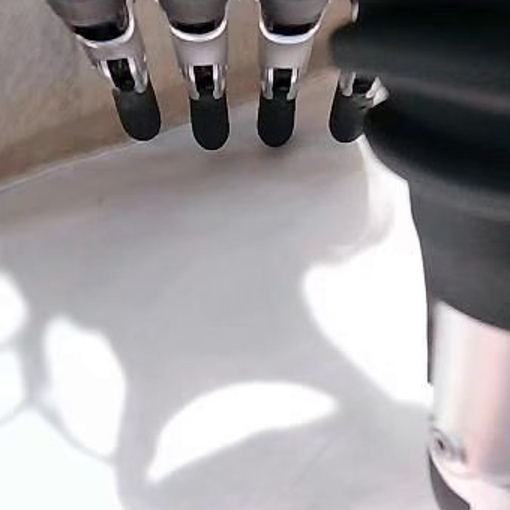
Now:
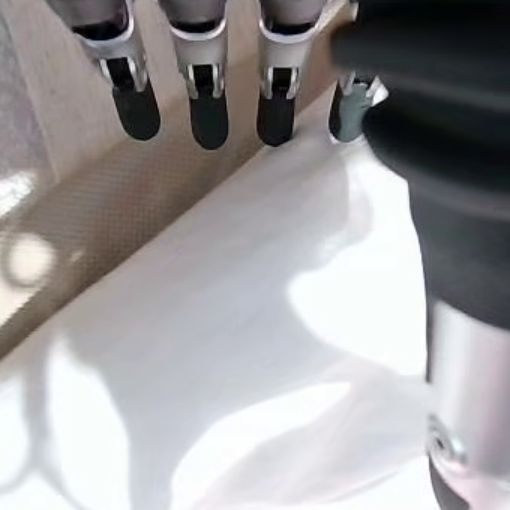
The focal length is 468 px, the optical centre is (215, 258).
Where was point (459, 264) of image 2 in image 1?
on the gripper
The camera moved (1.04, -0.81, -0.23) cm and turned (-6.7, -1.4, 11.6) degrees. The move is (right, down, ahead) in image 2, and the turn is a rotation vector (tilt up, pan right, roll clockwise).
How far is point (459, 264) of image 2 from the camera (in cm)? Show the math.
Same point in image 1: it moves with the camera, so can't triangulate
Depth by eye ≈ 6.7 cm
